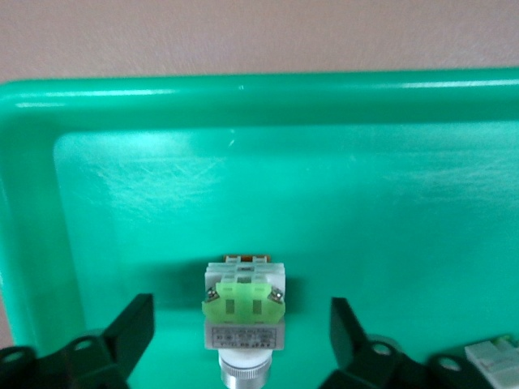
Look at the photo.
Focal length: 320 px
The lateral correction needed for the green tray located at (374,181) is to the right.
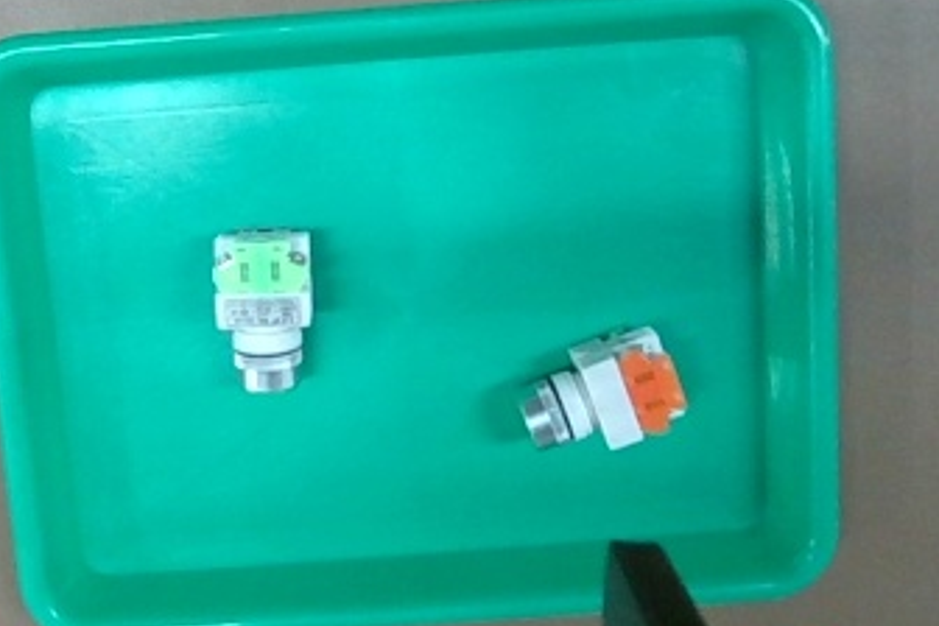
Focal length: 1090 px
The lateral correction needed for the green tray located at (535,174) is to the right.
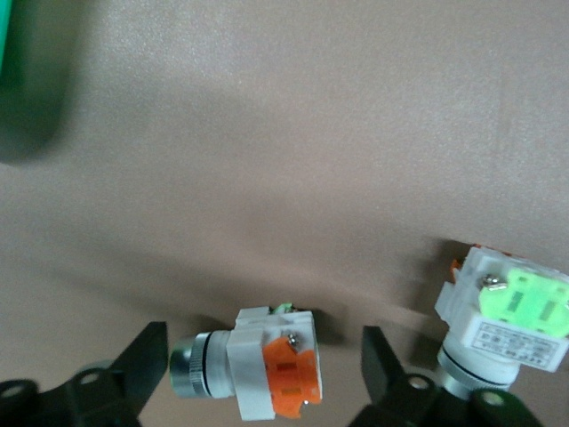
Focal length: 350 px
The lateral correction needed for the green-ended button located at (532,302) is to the right.
